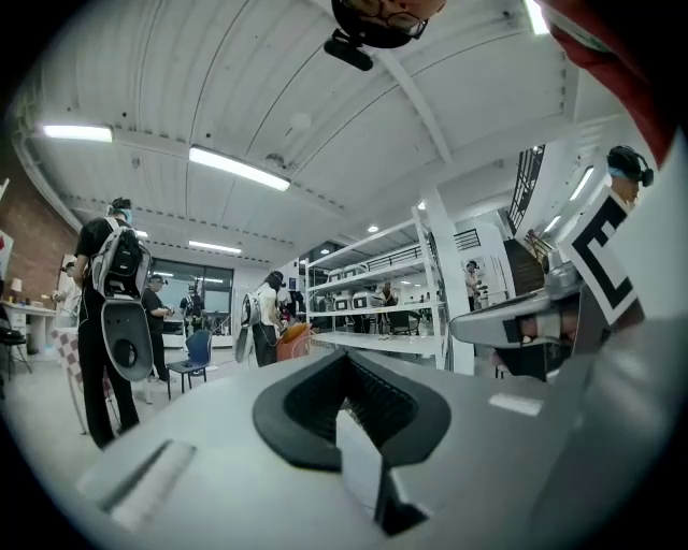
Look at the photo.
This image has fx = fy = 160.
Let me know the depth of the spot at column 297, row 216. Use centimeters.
307.8 cm.

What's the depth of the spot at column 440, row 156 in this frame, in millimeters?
1787 mm.

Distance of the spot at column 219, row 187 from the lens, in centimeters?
205.7 cm.

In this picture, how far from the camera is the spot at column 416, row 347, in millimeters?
1546 mm.

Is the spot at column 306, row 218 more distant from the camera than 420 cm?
Nope.

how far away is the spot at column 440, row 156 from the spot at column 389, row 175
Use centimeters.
79.1 cm.

